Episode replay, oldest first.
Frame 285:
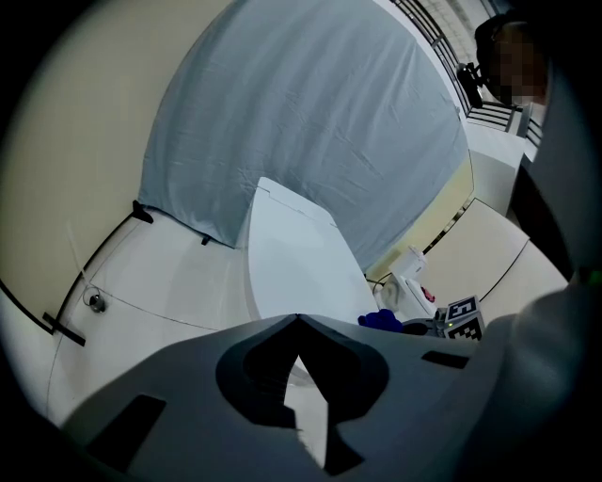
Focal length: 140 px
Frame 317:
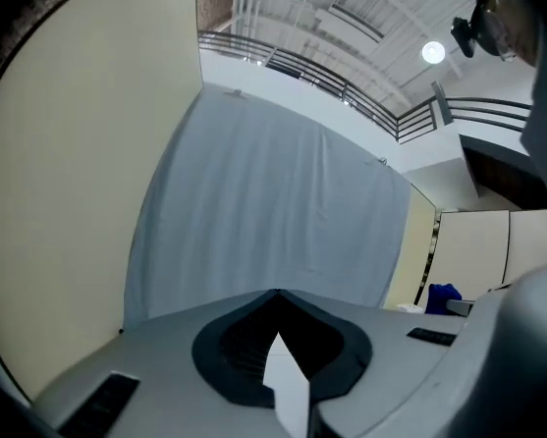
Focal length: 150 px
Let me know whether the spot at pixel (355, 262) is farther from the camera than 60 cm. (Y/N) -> Y.
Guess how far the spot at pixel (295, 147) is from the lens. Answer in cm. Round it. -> 89 cm from the camera.
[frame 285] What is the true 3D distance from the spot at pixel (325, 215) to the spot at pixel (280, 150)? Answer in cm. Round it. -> The distance is about 41 cm.
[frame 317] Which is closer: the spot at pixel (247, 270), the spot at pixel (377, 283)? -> The spot at pixel (247, 270) is in front.
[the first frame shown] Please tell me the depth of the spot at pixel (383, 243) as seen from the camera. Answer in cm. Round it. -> Its depth is about 117 cm.
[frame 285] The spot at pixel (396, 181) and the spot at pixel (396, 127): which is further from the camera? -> The farther one is the spot at pixel (396, 181).
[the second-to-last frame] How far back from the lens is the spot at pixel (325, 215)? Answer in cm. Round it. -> I'd estimate 73 cm.
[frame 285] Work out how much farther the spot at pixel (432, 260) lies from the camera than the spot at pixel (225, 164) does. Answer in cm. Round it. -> Roughly 104 cm.
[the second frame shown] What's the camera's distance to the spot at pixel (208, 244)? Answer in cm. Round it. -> About 80 cm from the camera.
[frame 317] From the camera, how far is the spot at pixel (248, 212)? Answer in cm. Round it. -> That's 83 cm.
